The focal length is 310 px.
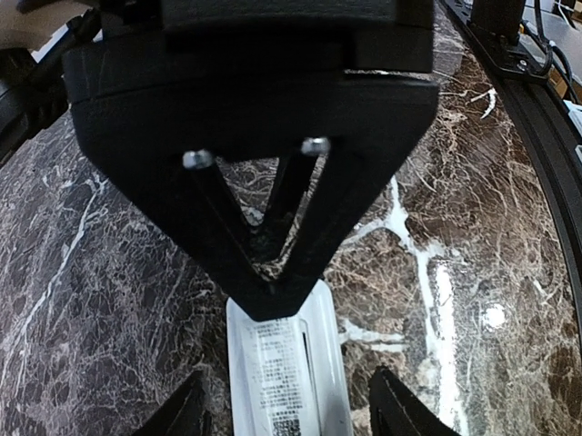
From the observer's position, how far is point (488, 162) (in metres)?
0.181

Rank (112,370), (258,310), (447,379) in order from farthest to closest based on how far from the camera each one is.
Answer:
(112,370) > (447,379) > (258,310)

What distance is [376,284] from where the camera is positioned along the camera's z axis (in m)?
0.150

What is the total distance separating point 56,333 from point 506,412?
0.850ft

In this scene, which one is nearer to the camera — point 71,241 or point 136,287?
point 136,287

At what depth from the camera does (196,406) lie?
6.8 centimetres

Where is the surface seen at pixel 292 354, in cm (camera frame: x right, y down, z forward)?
(0.3, 5.2, 11.2)

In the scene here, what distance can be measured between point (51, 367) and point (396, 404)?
0.643ft

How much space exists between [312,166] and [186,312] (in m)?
0.103

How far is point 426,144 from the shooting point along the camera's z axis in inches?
7.71

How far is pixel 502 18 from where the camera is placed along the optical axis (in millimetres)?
236

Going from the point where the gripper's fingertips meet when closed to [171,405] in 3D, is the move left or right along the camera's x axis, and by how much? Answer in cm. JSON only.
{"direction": "left", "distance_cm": 3.1}

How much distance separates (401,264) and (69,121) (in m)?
0.373

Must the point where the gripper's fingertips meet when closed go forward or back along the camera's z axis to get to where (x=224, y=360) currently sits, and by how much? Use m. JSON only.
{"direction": "forward", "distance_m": 0.047}

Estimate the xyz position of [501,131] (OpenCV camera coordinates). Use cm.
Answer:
(16.9, -6.8, 19.5)

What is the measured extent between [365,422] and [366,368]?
51 mm

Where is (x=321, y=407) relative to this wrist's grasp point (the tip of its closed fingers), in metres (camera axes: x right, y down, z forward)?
(0.012, 0.017, 0.011)

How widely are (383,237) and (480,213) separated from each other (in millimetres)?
65

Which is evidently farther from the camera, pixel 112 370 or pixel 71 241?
pixel 71 241

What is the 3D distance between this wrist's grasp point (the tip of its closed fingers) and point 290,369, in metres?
0.017

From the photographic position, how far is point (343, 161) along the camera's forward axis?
61 mm

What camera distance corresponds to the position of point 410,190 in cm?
17.8

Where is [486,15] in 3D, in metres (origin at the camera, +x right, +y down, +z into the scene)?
(0.231, -0.231, 0.249)

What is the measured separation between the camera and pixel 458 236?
6.15 inches

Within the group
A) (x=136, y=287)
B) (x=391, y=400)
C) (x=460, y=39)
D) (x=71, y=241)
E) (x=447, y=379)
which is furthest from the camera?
(x=460, y=39)

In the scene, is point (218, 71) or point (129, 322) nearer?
point (218, 71)

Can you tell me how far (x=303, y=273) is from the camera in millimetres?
86
